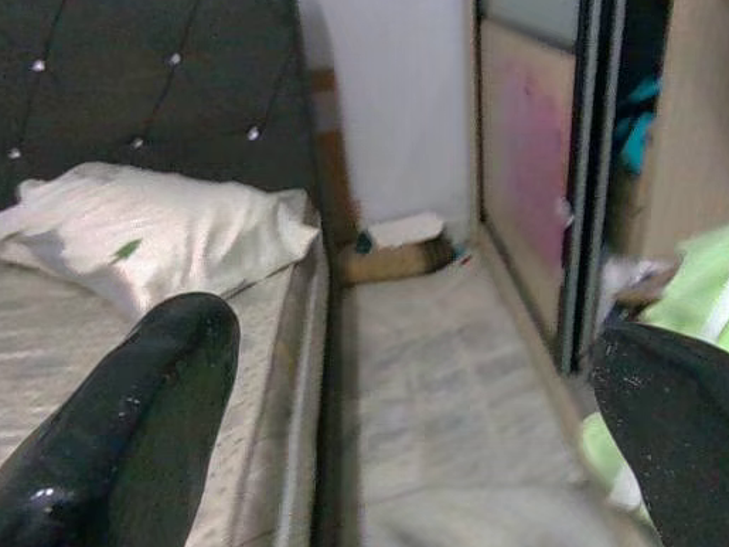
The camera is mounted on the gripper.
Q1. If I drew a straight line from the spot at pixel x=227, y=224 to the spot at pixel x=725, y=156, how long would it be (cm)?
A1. 82.3cm

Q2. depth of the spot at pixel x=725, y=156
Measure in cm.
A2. 92.3cm

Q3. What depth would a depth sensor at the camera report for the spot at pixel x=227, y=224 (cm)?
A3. 96.4cm

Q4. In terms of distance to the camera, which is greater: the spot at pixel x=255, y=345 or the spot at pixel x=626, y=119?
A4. the spot at pixel x=626, y=119

